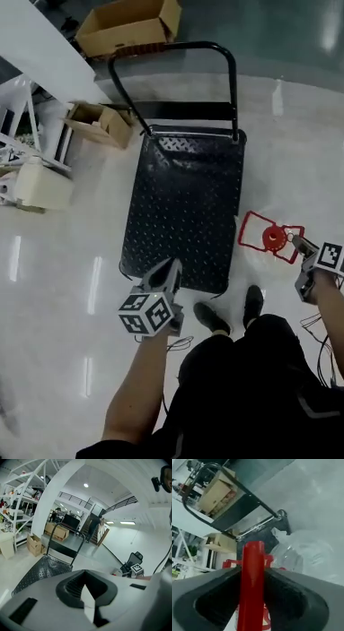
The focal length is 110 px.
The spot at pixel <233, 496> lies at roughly one hundred thirty-six centimetres from the camera.
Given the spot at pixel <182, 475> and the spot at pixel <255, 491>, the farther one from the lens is the spot at pixel <182, 475>.
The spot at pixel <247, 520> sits one hundred fifty-one centimetres from the camera.
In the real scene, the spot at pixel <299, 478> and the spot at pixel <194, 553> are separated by one hundred seventy-seven centimetres, point to point.
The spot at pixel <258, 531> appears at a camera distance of one hundred one centimetres.
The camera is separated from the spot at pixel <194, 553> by one hundred sixty-six centimetres.
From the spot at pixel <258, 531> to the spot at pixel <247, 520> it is fifty-six centimetres.
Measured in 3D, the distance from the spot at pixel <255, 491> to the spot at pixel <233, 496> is forty-three centimetres.
